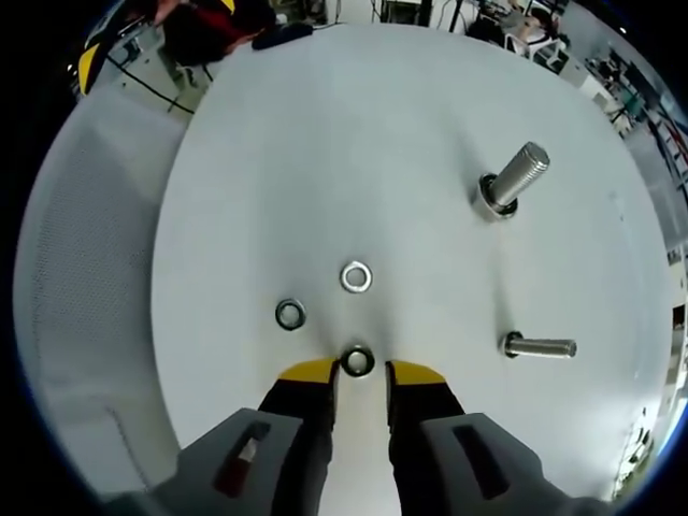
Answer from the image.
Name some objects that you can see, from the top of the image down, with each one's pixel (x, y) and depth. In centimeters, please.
1. silver metal bolt: [496, 198]; 12.7 cm
2. metal ring washer: [289, 302]; 13.1 cm
3. metal ring washer: [363, 349]; 12.4 cm

